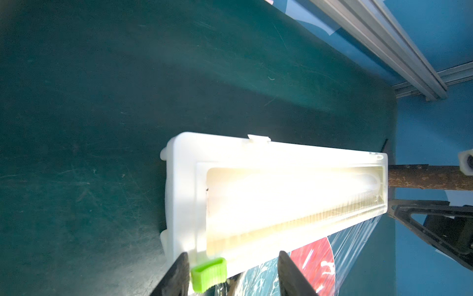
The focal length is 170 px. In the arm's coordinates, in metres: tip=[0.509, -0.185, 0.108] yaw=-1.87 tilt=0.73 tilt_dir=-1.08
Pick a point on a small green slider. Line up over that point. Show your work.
Small green slider: at (209, 273)
Where the gripper would land: (187, 210)
Gap right in the picture ~ -0.010 m (as if seen from straight overhead; perspective puts the point's pixel right of the landing spot)
Gap up in the picture ~ -0.017 m
Picture right, in the arm's axes = (cos(yaw), sin(yaw)) = (cos(-1.87), sin(-1.87)) = (-0.295, -0.956)
Picture up, in the arm's axes = (-sin(yaw), cos(yaw)) = (0.956, -0.295)
Move = gap right * picture right + gap up * picture up = -0.010 * (-0.295, -0.956) + (-0.017) * (0.956, -0.295) = (-0.013, 0.015) m
New position = tip + move = (0.509, -0.185) + (-0.013, 0.015) = (0.496, -0.170) m
Length of the move = sqrt((-0.013)**2 + 0.015**2) = 0.01985 m
Lined up to begin with (within 0.02 m)? 0.01985 < 0.02, so yes
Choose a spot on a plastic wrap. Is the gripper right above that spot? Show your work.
Plastic wrap: at (324, 263)
Where the gripper would land: (187, 210)
Gap right in the picture ~ 0.218 m
Gap up in the picture ~ -0.107 m
Picture right, in the arm's axes = (cos(yaw), sin(yaw)) = (cos(-1.87), sin(-1.87)) = (-0.295, -0.956)
Picture up, in the arm's axes = (-sin(yaw), cos(yaw)) = (0.956, -0.295)
Move = gap right * picture right + gap up * picture up = 0.218 * (-0.295, -0.956) + (-0.107) * (0.956, -0.295) = (-0.167, -0.177) m
New position = tip + move = (0.509, -0.185) + (-0.167, -0.177) = (0.342, -0.362) m
Length of the move = sqrt((-0.167)**2 + (-0.177)**2) = 0.243 m
Lined up (within 0.02 m)? 0.243 >= 0.02, so no
